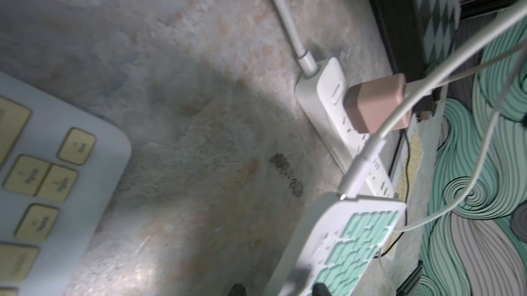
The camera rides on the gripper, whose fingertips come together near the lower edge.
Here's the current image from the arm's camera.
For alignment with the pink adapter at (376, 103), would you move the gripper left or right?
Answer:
right
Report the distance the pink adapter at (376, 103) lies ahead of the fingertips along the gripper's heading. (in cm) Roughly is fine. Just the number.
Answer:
12
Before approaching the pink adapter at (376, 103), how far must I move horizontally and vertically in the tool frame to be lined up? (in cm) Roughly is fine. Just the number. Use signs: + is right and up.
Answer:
8, 6
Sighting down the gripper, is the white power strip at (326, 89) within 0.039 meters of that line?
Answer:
no
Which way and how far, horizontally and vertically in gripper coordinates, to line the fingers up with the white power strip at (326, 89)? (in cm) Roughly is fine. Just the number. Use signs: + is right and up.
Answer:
4, 7
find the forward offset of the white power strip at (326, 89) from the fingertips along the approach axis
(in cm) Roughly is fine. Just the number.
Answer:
13
